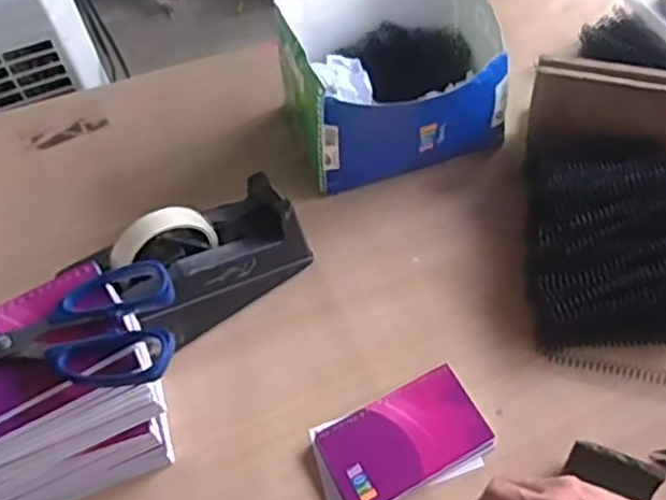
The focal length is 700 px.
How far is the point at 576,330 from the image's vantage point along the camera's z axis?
64.2cm

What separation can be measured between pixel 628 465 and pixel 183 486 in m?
0.363

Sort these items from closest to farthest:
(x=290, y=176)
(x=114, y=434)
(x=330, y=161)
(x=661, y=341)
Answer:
(x=114, y=434), (x=661, y=341), (x=330, y=161), (x=290, y=176)

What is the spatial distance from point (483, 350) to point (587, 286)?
0.379 ft

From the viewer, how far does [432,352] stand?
65.6 centimetres

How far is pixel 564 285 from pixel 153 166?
1.632ft

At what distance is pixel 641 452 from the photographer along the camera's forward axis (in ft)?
1.923

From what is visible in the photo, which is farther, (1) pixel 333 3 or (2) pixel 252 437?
(1) pixel 333 3

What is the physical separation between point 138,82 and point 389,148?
35.3 cm

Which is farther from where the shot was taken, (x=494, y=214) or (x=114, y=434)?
(x=494, y=214)

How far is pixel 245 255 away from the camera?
660 millimetres

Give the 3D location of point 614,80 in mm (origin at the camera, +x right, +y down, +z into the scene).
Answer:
(301, -181, 702)

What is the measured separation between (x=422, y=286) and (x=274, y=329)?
14.9cm

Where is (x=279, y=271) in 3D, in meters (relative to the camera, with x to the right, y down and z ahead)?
(-0.046, 0.019, 0.691)

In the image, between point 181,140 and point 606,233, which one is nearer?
point 606,233

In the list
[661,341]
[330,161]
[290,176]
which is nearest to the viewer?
[661,341]

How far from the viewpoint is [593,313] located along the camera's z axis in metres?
0.640

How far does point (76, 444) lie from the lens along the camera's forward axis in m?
0.534

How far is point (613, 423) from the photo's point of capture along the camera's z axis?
23.58 inches

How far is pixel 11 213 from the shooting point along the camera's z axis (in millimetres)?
828

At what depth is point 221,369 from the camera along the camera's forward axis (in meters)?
0.677

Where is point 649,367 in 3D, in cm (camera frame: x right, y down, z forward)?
(29.5, 10.9, 62.0)

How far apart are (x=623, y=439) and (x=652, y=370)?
7.3 cm
